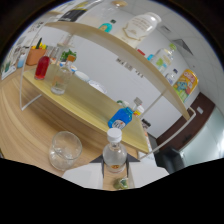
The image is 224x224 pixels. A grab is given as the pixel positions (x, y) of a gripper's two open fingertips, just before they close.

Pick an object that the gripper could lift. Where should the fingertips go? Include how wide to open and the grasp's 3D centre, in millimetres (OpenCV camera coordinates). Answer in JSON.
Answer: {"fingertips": [[48, 139], [81, 158]], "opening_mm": 84, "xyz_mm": [-100, 78, 152]}

